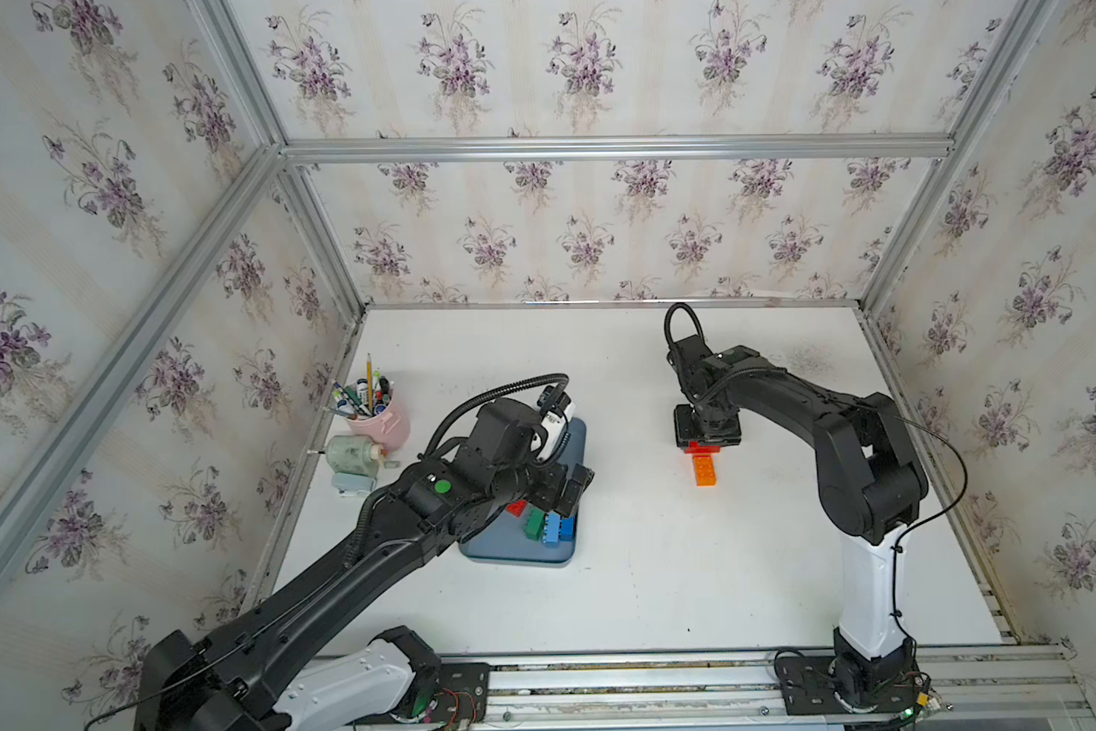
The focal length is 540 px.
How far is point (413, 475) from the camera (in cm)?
53.9
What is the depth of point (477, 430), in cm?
57.5
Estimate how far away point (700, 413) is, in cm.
83.1
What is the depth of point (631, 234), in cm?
115.3
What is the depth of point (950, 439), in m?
1.029
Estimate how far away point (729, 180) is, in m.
1.073
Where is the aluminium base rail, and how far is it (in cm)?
(677, 712), 73.8 cm
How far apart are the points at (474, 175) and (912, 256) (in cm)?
91.7
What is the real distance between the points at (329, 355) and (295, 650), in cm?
86.5
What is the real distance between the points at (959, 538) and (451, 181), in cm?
111.8
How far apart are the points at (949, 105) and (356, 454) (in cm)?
117.9
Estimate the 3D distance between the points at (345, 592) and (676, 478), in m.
0.619
